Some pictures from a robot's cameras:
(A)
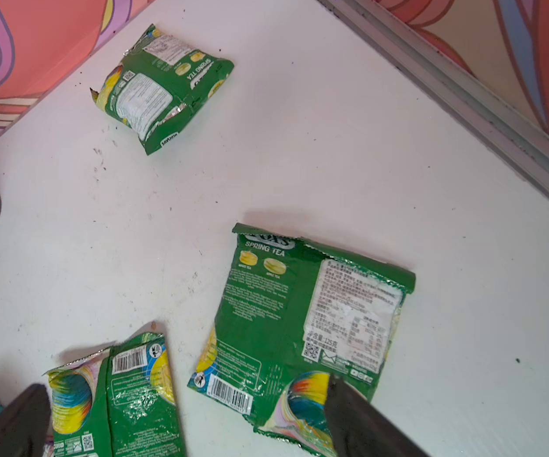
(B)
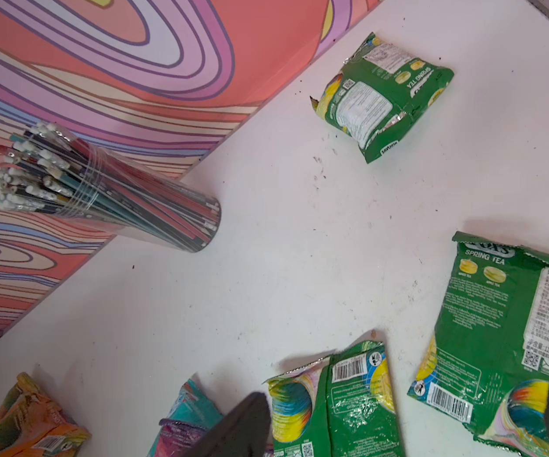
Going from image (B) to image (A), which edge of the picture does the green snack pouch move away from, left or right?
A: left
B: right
B
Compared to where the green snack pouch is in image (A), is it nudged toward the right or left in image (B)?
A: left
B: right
B
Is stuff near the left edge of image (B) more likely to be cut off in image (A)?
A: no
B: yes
B
